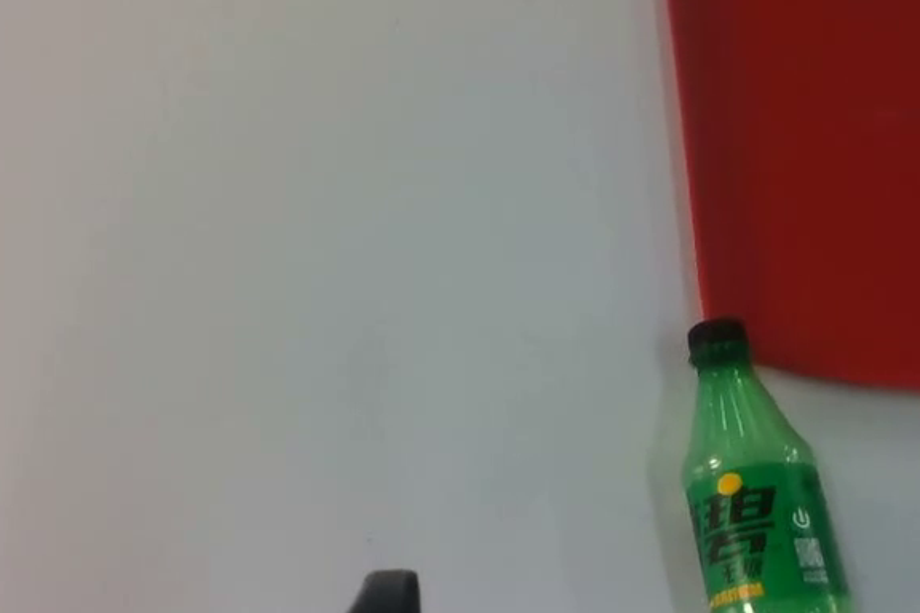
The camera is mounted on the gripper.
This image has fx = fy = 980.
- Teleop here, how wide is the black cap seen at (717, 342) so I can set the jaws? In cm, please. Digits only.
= 2.8
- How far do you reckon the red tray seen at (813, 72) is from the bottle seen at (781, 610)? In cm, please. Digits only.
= 35.5
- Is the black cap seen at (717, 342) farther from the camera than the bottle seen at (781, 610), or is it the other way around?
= black cap
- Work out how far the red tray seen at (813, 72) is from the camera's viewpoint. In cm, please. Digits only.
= 60.7
